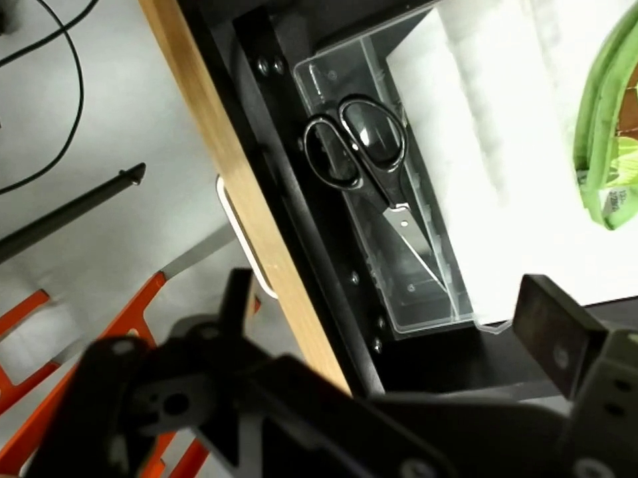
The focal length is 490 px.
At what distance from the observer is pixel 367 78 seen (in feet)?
0.968

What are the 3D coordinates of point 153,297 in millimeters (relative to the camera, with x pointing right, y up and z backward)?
(-432, -152, -1254)

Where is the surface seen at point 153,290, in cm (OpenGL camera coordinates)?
(-43.3, -13.5, -126.2)

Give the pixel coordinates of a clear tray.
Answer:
(395,286)

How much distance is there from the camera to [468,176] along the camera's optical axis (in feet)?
0.983

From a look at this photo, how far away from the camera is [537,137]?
0.923 ft

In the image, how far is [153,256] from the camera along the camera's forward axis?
1.305m

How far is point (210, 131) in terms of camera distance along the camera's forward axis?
25.5 cm

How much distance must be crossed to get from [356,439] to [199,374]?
0.046 m

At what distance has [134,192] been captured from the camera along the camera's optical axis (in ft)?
4.057

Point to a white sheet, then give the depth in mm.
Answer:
(512, 265), 311 mm

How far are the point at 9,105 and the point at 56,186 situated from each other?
8.97 inches

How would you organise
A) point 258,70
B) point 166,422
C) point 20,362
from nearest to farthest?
point 166,422 → point 258,70 → point 20,362

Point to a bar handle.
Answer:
[239,234]

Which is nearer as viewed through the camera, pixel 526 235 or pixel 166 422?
pixel 166 422

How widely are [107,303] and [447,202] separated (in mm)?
1319

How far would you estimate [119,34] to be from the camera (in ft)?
3.542

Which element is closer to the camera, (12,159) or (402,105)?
(402,105)

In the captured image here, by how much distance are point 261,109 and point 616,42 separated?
0.180m

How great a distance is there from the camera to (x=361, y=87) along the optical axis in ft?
0.978
